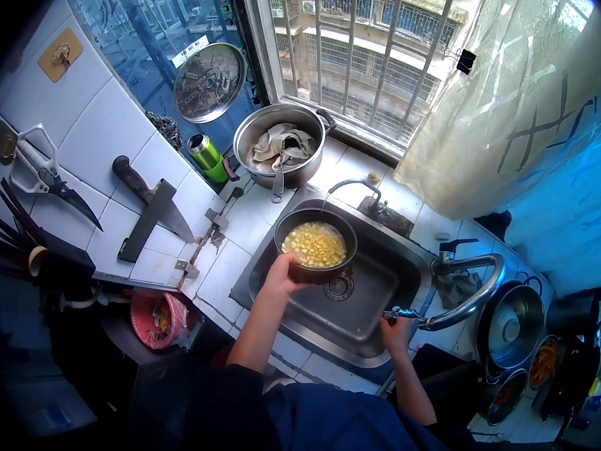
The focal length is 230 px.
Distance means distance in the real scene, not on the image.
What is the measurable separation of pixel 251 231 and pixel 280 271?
256 millimetres

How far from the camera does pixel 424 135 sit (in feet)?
1.322

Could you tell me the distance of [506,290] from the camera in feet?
1.425

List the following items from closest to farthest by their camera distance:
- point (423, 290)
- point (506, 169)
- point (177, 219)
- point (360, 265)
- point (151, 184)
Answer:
point (506, 169) → point (151, 184) → point (177, 219) → point (423, 290) → point (360, 265)

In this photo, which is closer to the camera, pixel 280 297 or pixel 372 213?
pixel 280 297

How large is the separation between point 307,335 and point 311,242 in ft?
0.835

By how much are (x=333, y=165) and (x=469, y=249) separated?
20.64 inches

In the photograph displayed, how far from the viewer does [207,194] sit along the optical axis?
0.597m

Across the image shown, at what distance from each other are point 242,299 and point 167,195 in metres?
0.345

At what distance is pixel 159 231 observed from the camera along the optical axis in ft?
1.580

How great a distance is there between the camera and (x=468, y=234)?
0.602 m

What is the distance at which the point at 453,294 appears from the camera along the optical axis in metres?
0.510

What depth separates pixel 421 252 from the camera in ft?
1.983

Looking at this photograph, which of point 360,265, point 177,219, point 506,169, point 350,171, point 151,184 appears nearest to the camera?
point 506,169

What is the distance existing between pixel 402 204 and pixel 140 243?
715 millimetres

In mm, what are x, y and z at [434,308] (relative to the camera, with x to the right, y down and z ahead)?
(374, 235, 545)

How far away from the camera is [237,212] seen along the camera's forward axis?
0.702m

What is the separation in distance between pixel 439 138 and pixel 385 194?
29.5 cm

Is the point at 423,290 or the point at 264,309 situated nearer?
the point at 264,309

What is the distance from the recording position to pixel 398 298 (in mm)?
767

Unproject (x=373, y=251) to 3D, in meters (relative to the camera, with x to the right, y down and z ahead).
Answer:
(0.261, 0.092, 0.805)

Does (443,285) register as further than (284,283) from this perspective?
Yes

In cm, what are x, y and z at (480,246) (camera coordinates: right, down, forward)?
(58.7, 6.7, 58.9)
